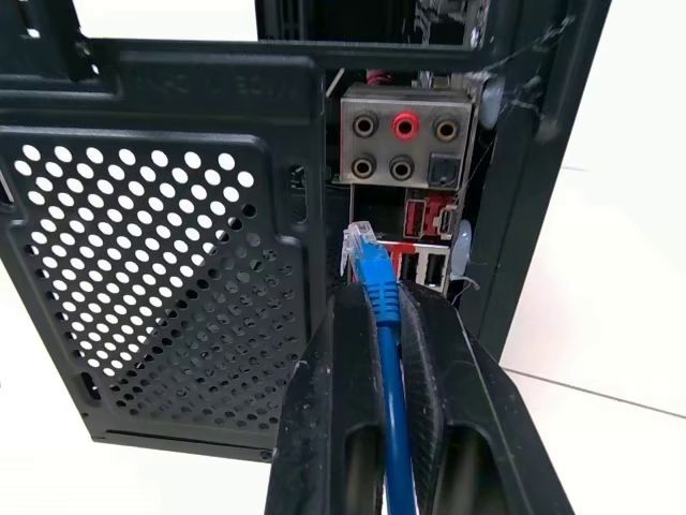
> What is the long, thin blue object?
An Ethernet cable.
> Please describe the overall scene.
A black gripper holds a blue cable with a clear plastic plug in front of a black metal computer case. The case has a panel perforated with round holes on the left and a column of audio jacks and other ports to its right. The surroundings are mostly bright white.
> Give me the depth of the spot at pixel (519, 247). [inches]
Approximately 5.0 inches
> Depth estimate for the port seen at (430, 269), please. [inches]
Approximately 5.5 inches
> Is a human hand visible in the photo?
No, none is visible.
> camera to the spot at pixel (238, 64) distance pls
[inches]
Approximately 4.2 inches
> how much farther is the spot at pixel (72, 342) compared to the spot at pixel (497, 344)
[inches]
Approximately 0.9 inches
